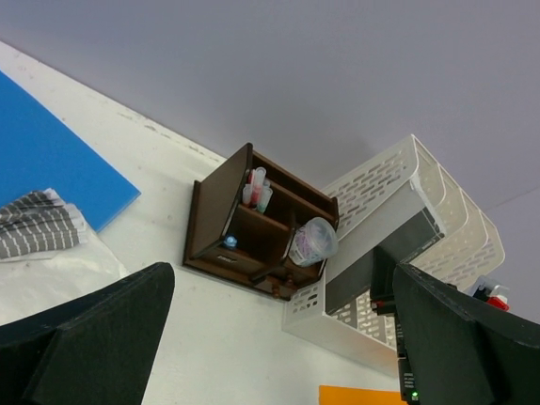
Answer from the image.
Between saying the striped cloth located at (36, 223) is on the photo's right and saying it is on the photo's left, which is the mistake, the first or the second? the first
Suppose a robot drags the blue folder located at (38, 154) a little to the right. Relative to the image, is that away from the centre or toward the centre? toward the centre
